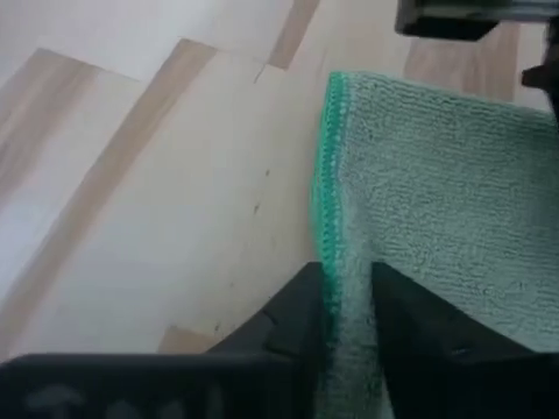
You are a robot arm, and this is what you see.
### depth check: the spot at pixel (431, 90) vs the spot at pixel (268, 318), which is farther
The spot at pixel (431, 90)

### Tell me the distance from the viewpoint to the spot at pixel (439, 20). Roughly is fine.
Approx. 110 mm

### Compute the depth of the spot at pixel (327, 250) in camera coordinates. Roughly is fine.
Approx. 105 mm

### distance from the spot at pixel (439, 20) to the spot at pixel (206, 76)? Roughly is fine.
Approx. 77 mm

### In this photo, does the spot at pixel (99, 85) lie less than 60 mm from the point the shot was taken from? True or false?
False

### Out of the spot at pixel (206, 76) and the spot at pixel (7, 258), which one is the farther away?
The spot at pixel (206, 76)

